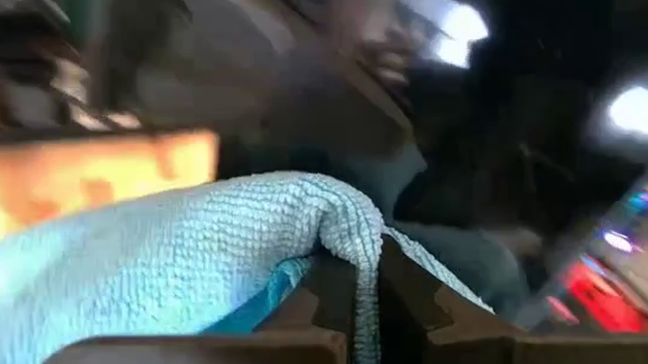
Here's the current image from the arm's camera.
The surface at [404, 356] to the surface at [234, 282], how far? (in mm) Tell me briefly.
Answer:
Roughly 47 millimetres.
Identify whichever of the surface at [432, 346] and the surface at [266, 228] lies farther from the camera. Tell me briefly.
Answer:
I think the surface at [266, 228].
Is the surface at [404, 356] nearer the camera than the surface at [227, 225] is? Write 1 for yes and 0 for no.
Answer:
1
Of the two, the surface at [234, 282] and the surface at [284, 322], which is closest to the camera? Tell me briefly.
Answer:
Should be the surface at [284, 322].
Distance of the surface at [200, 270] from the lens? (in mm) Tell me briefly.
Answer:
About 97 millimetres from the camera.
